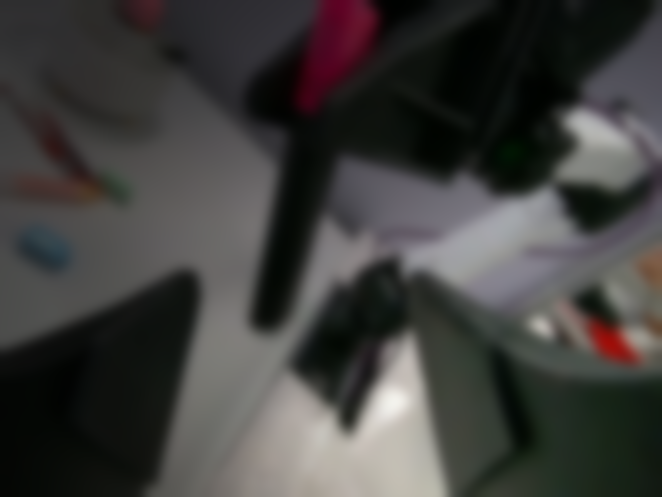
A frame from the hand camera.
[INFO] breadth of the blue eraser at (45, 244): 3.0 cm
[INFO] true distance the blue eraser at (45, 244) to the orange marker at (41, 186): 7.4 cm
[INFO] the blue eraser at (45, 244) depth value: 41.1 cm
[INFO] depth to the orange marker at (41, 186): 44.8 cm
